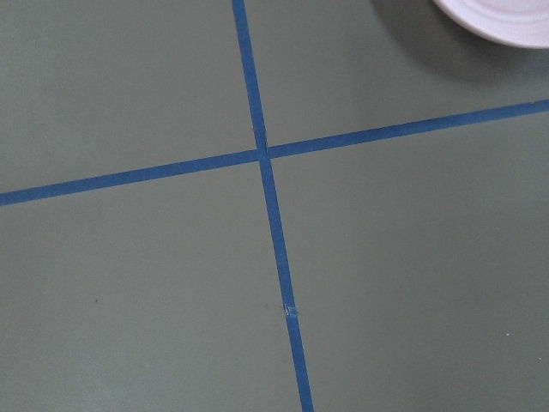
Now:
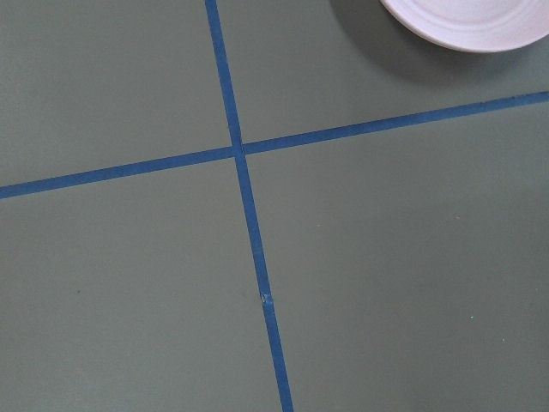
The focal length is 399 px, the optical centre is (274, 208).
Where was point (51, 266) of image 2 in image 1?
[67, 273]
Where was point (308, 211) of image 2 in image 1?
[336, 220]
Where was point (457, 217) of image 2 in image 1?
[498, 228]
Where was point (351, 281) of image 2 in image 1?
[380, 295]
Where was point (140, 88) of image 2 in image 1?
[159, 86]
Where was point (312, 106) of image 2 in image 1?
[344, 106]
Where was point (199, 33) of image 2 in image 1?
[222, 25]
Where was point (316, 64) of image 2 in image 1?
[349, 60]
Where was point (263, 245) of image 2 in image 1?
[288, 255]
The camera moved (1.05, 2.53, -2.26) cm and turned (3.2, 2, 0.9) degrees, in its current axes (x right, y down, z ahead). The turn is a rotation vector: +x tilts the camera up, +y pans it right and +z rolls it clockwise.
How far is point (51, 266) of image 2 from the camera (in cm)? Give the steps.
Match in image 1: (67, 273)
Lens distortion: small
Corrected for the turn = (67, 273) rotated by (-3.2, -2, -0.9) degrees = (48, 301)
Parallax in y = 301 - 266 = 35 px
Pixels from centre = 301 - 208 = 93 px
Depth = (focal length * move down - pixels from centre * move ahead) / parallax = (399 * 2.53 - 93 * (-2.26)) / 35 = (1009.47 - (-210.18)) / 35 = 1219.65 / 35 = 34.8 cm
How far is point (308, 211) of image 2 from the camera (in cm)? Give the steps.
Match in image 1: (336, 220)
Lens distortion: small
Corrected for the turn = (336, 220) rotated by (-3.2, -2, -0.9) degrees = (322, 241)
Parallax in y = 241 - 211 = 30 px
Pixels from centre = 241 - 208 = 33 px
Depth = (focal length * move down - pixels from centre * move ahead) / parallax = (399 * 2.53 - 33 * (-2.26)) / 30 = (1009.47 - (-74.58)) / 30 = 1084.05 / 30 = 36.1 cm
